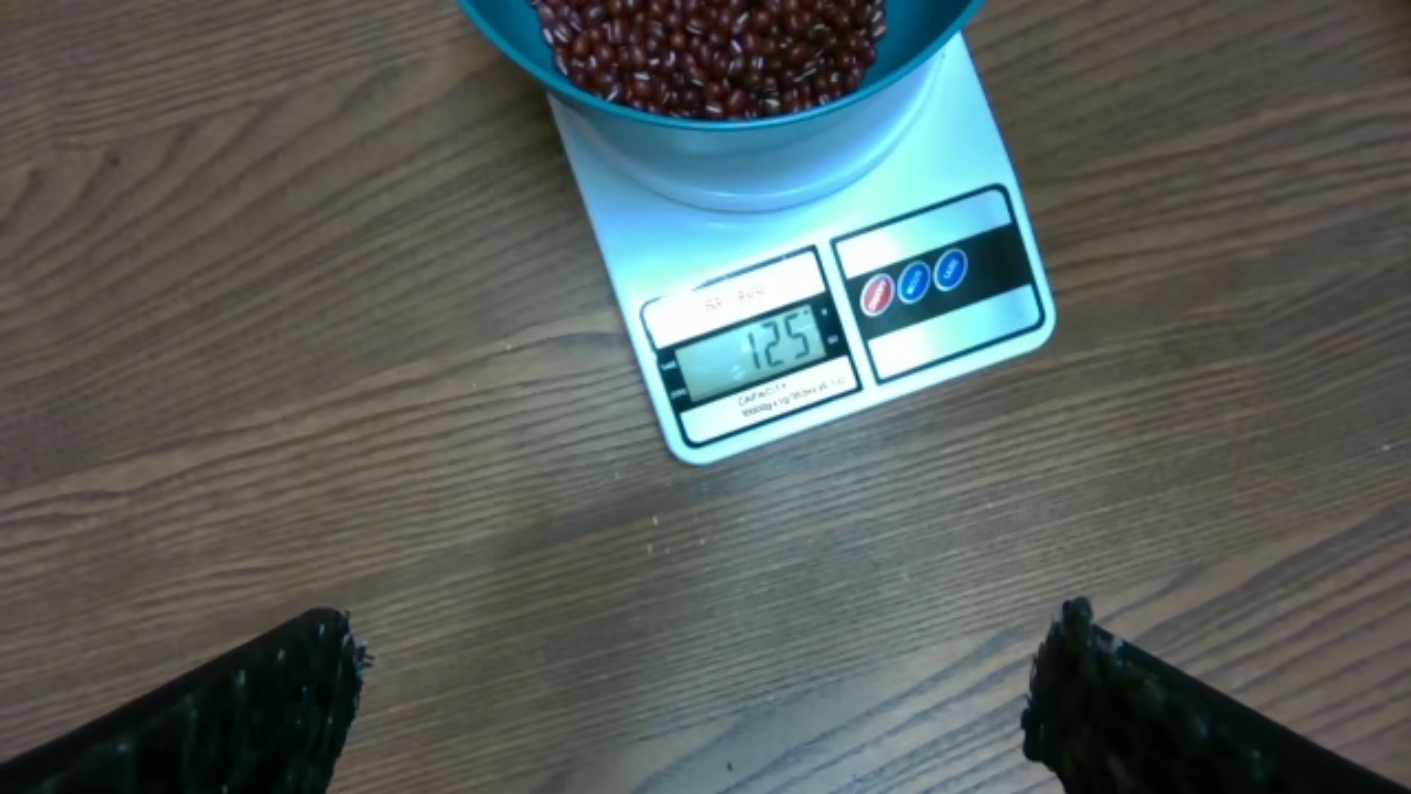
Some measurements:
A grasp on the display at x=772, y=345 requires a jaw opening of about 20 mm.
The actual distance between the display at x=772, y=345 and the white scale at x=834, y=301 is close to 28 mm.
